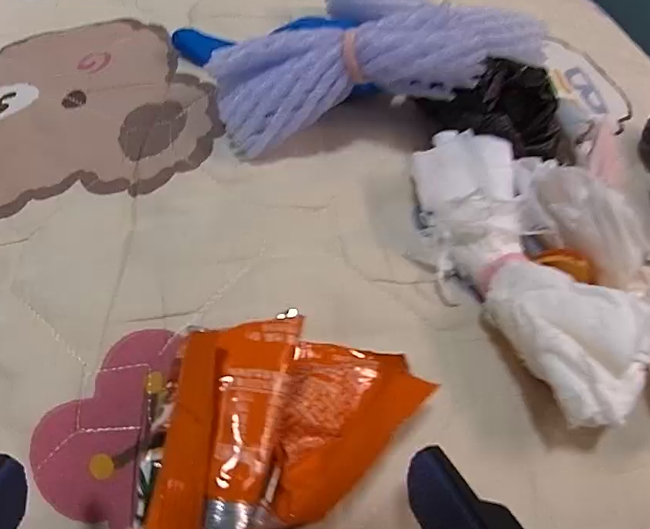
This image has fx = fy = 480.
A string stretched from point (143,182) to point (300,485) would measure 0.151 meters.
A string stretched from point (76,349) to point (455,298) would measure 0.152 meters.
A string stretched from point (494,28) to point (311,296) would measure 0.224 meters.
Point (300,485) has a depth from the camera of 0.120 meters.
